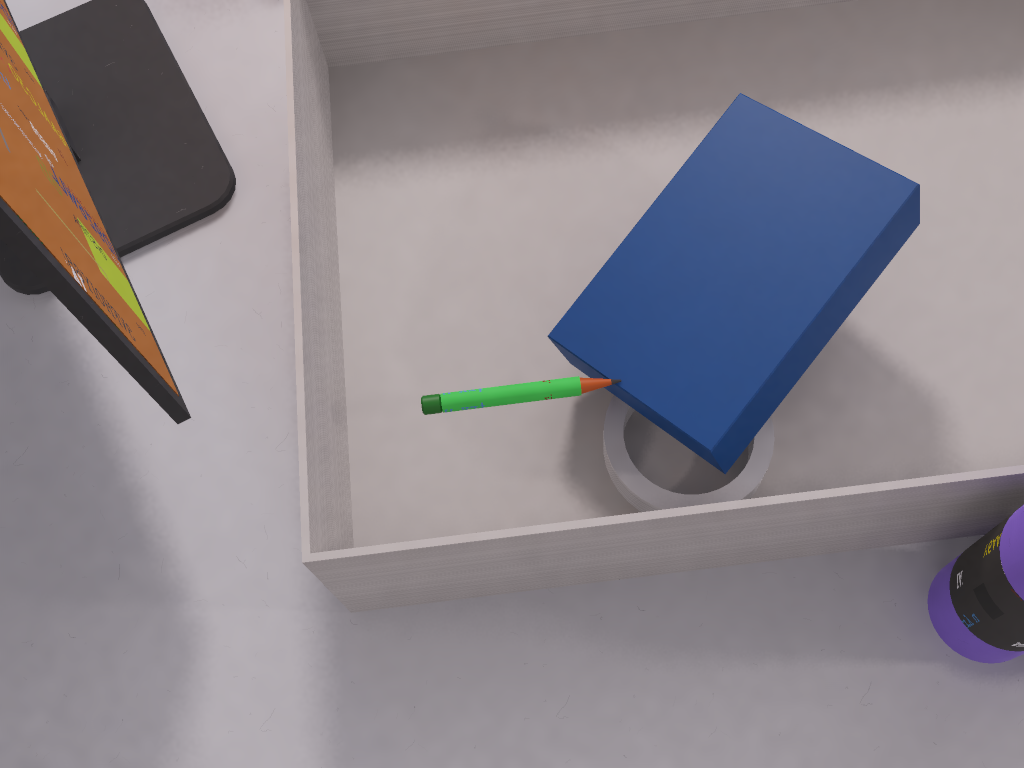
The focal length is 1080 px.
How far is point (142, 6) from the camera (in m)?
0.808
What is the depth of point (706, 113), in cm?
74.8
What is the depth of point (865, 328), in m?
0.676
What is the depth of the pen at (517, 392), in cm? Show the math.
Real size ~ 11.0 cm
Opposite edges: (421, 405), (620, 380)
Size in the image = sqrt((620 - 421)**2 + (405 - 380)**2) = 201 px
Distance = focal length * real size / size in the image = 1080 * 11.0 / 201 = 59.1 cm
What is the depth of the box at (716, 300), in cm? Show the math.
Real size ~ 18.5 cm
Opposite edges: (633, 408), (839, 143)
Size in the image = sqrt((839 - 633)**2 + (408 - 143)**2) = 336 px
Distance = focal length * real size / size in the image = 1080 * 18.5 / 336 = 59.5 cm
